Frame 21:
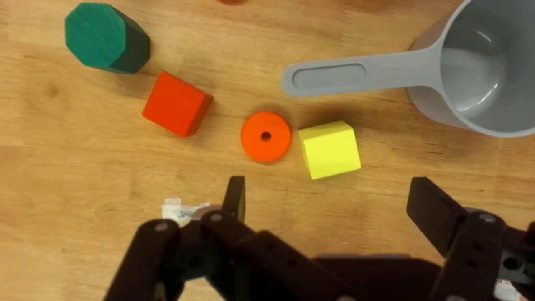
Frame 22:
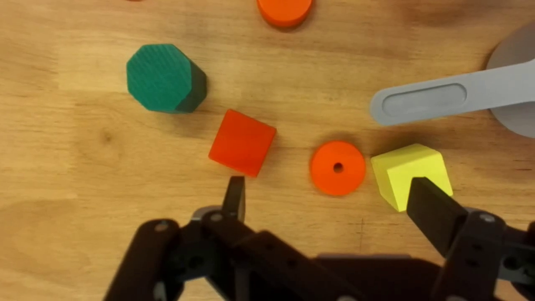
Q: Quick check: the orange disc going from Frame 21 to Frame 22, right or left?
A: right
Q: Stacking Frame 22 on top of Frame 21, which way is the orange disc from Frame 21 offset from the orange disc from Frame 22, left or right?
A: left
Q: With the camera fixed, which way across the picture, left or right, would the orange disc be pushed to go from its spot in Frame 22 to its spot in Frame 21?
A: left
